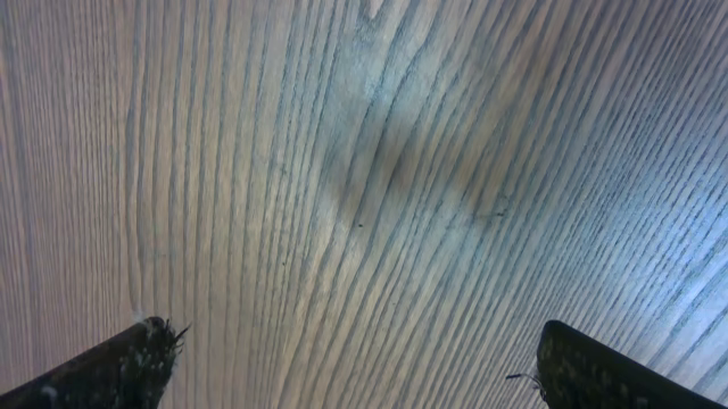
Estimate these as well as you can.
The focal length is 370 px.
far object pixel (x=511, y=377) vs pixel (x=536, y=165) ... Pixel (x=511, y=377).
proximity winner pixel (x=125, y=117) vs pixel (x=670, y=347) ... Pixel (x=670, y=347).
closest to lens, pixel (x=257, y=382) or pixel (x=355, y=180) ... Pixel (x=355, y=180).
